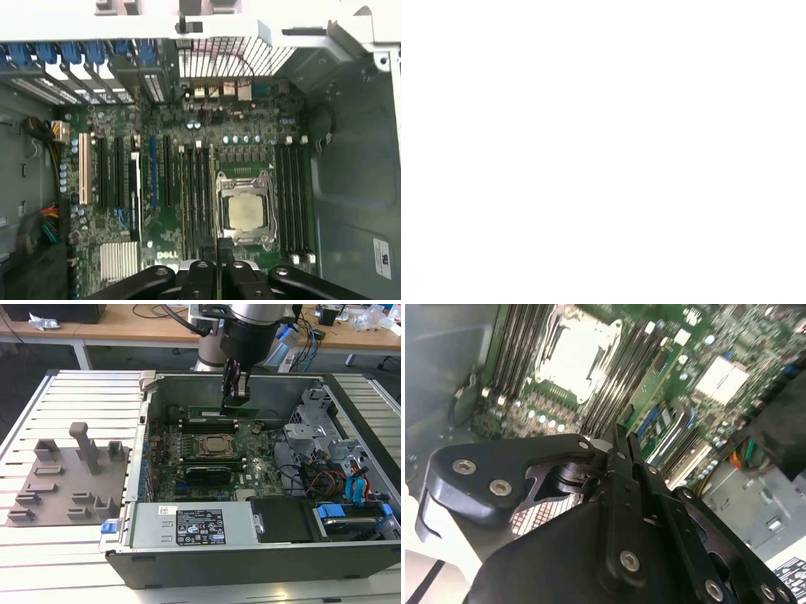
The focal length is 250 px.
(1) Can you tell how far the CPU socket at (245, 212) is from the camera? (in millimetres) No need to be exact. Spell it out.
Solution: Three hundred ten millimetres
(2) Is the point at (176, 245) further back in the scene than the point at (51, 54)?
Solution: Yes
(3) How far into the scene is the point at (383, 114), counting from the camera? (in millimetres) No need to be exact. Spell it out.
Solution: Two hundred five millimetres
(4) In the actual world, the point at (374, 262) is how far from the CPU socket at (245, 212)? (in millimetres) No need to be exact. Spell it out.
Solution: One hundred thirty-six millimetres
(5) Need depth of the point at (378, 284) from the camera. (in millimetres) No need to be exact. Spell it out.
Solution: Two hundred fourteen millimetres
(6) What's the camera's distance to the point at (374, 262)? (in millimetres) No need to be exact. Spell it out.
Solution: Two hundred nineteen millimetres
